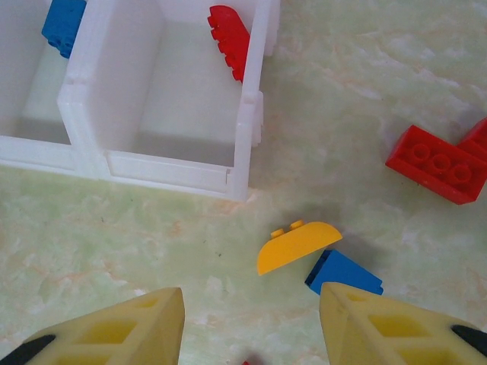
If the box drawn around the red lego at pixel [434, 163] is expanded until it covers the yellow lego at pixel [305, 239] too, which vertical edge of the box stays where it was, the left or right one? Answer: Right
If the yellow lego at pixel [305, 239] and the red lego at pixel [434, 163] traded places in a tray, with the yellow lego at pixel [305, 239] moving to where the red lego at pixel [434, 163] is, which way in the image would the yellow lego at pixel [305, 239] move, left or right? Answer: Right
